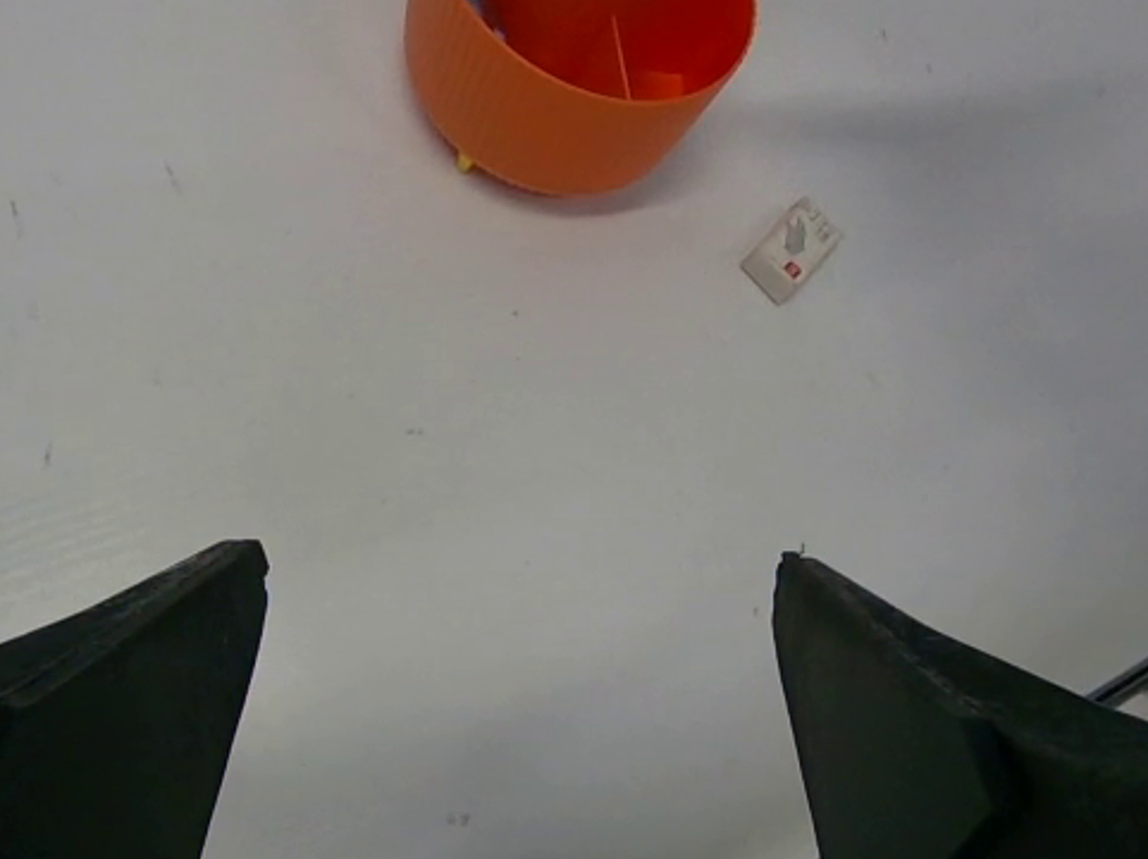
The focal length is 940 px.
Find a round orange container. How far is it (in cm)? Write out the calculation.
Location: (612, 56)
Edge pixels: (406, 39), (750, 39)
Size in the image = 750 - 406 = 344 px
Real size ≈ 15.3 cm
Depth = focal length · real size / size in the image = 940 · 15.3 / 344 = 41.8 cm
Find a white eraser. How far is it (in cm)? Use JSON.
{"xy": [803, 239], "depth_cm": 48.7}
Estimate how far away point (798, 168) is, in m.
0.523
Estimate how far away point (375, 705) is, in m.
0.370
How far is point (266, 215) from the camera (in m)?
0.412
